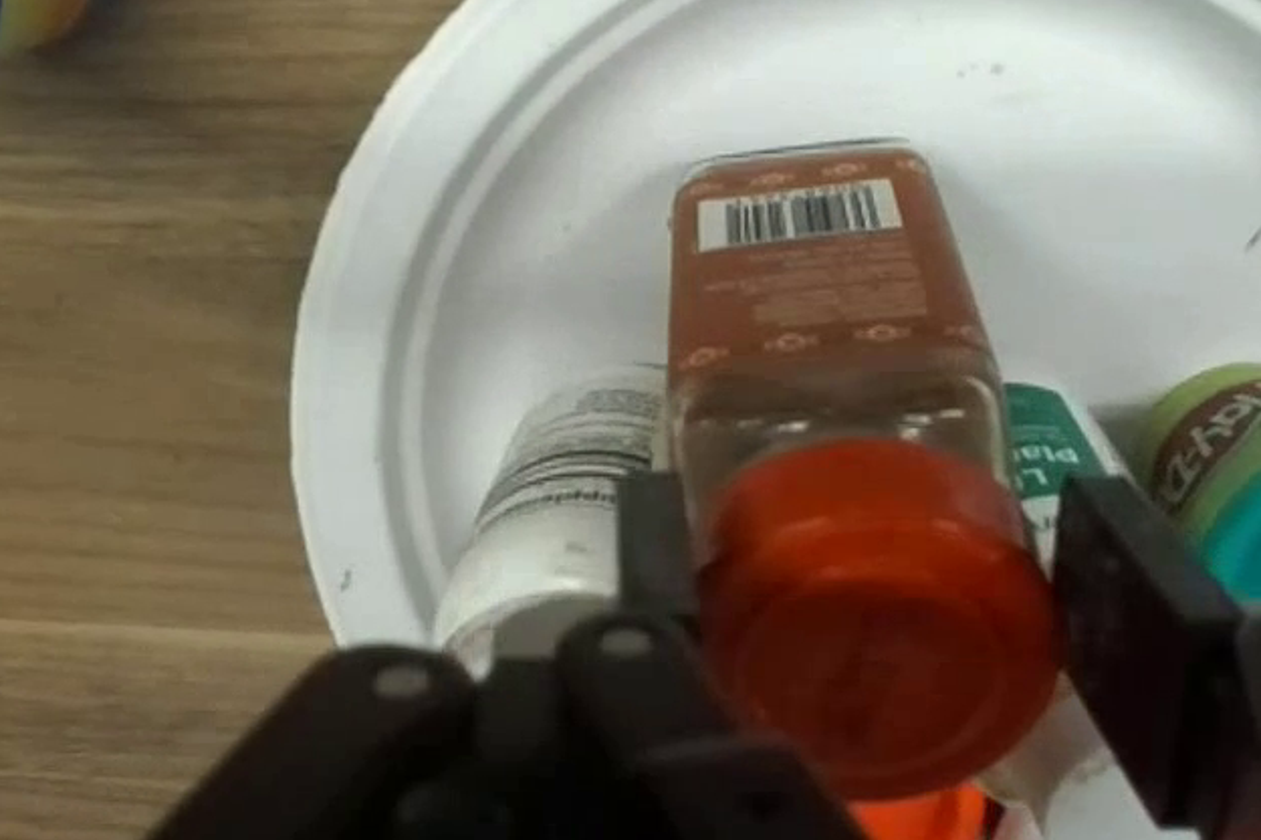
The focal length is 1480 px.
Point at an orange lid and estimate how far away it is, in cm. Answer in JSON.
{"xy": [876, 594], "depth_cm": 15.8}
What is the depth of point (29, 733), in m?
0.305
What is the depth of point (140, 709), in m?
0.302
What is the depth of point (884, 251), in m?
0.208
